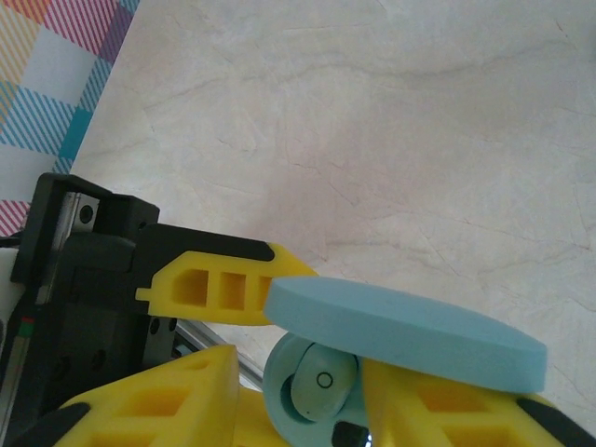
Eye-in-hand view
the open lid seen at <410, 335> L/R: Right.
